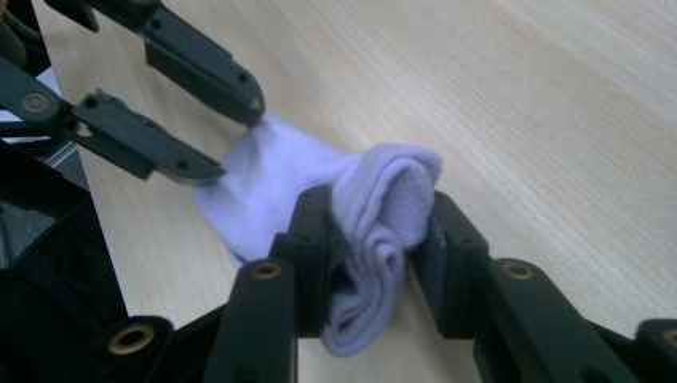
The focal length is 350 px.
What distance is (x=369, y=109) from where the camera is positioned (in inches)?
5.35

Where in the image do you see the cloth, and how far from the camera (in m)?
[267,181], 0.104 m

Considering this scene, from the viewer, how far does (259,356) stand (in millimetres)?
47

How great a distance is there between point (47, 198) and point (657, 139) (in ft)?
1.658

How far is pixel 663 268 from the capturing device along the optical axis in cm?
9.4

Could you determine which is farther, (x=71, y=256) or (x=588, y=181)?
(x=71, y=256)

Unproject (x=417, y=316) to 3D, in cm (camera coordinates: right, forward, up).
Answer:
(2.5, 10.7, -3.9)

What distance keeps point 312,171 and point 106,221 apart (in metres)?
0.112

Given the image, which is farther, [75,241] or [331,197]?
[75,241]

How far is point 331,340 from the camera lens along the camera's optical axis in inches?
3.28

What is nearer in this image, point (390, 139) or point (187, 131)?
point (390, 139)

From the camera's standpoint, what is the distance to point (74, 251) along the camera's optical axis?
0.921 feet

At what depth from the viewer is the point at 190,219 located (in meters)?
0.142

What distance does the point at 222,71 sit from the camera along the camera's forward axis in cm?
10.4

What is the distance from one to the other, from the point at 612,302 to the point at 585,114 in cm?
5.9

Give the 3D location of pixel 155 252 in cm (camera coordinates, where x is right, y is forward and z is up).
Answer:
(-7.5, 14.2, -2.5)

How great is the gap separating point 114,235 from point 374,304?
4.96 inches

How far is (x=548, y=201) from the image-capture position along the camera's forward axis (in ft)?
0.352
